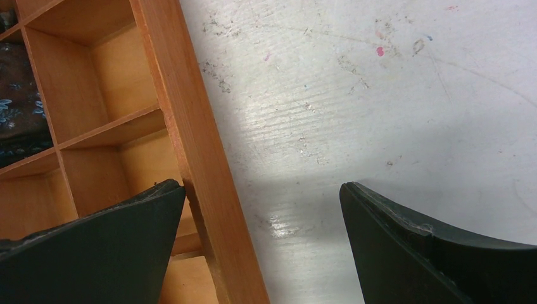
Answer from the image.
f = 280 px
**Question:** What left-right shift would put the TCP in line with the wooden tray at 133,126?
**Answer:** 8.0 cm left

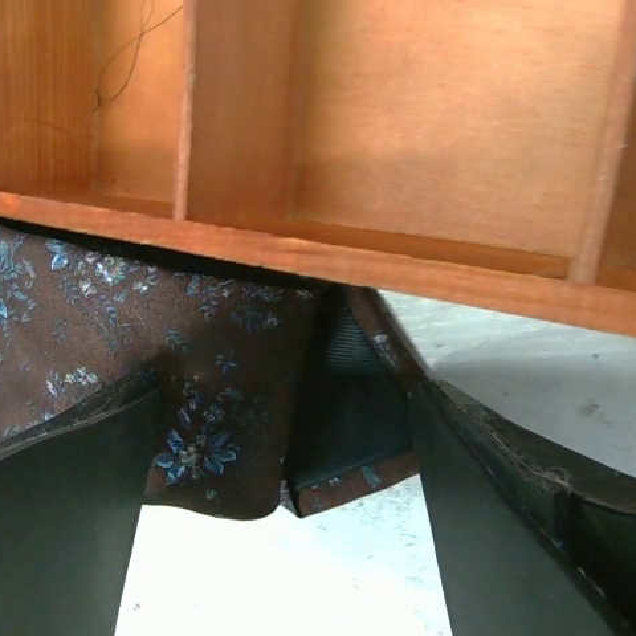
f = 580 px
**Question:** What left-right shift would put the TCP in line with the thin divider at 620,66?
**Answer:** 5.1 cm right

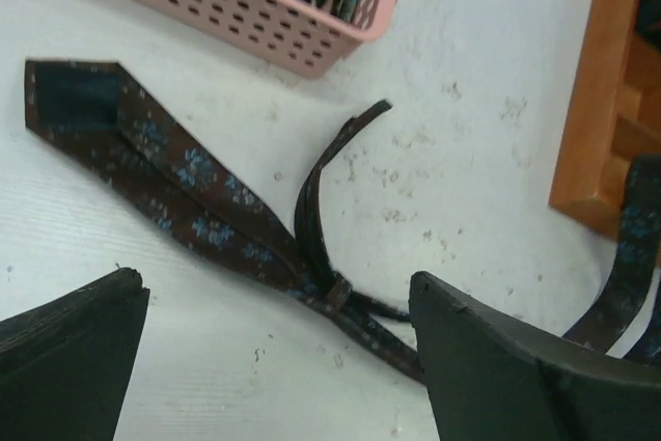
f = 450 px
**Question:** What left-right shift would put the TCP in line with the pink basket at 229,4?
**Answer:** 3.6 cm left

